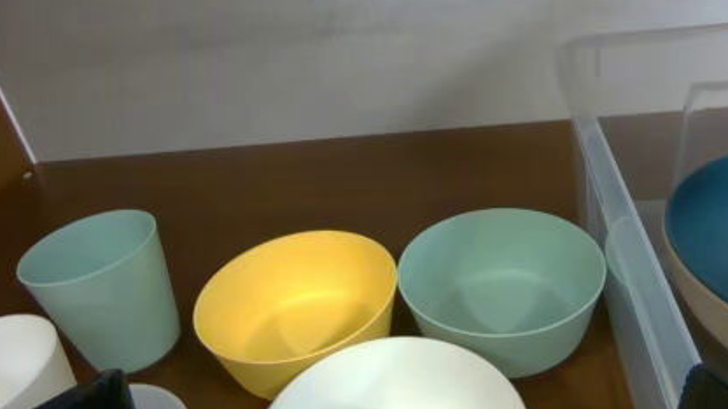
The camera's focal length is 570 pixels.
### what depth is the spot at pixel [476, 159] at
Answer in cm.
It's about 54.5 cm away.

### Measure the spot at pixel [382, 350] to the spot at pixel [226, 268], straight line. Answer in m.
Close to 0.128 m.

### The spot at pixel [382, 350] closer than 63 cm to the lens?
Yes.

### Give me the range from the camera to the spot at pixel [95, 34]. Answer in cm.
64.4 cm or so.

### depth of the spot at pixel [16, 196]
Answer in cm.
Roughly 66.2 cm from the viewpoint.

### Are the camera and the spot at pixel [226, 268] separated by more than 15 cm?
Yes.

